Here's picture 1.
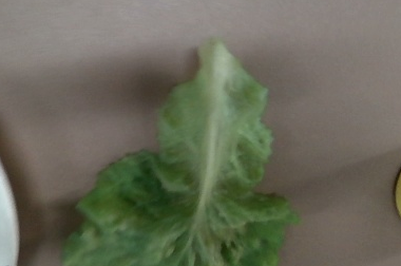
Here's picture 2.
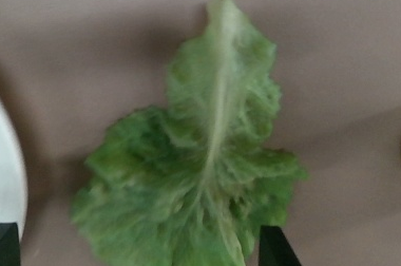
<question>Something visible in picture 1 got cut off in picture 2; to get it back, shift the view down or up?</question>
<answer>up</answer>
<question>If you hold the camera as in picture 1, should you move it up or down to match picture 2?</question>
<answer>down</answer>
